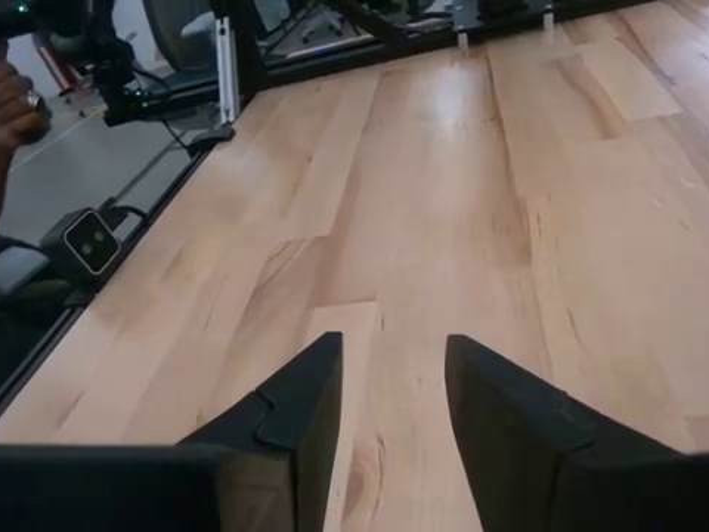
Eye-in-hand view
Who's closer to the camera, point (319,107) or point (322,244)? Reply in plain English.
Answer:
Point (322,244) is nearer.
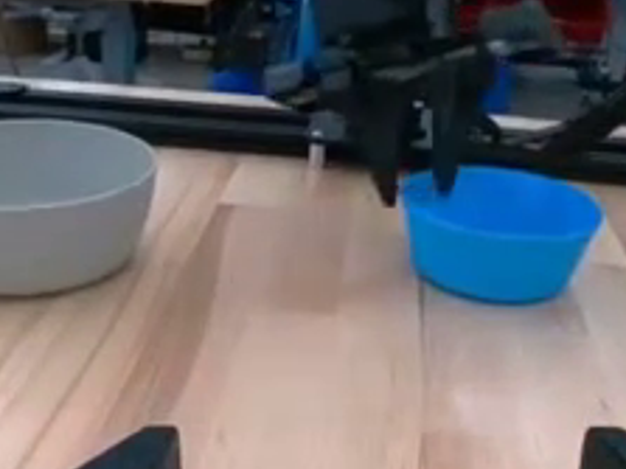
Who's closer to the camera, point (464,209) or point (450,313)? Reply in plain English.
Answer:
Point (450,313) is nearer.
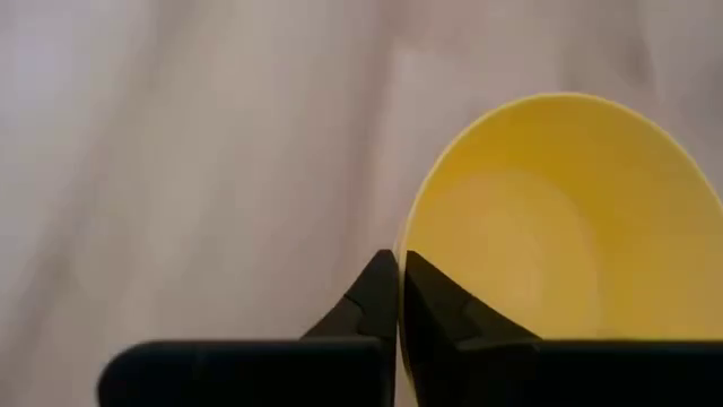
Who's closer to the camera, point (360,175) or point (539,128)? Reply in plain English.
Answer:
Point (539,128) is nearer.
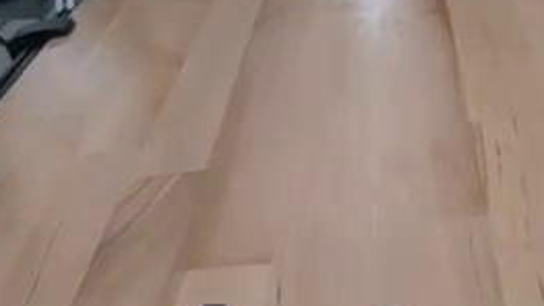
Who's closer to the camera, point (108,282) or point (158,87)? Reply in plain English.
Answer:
Point (108,282) is nearer.
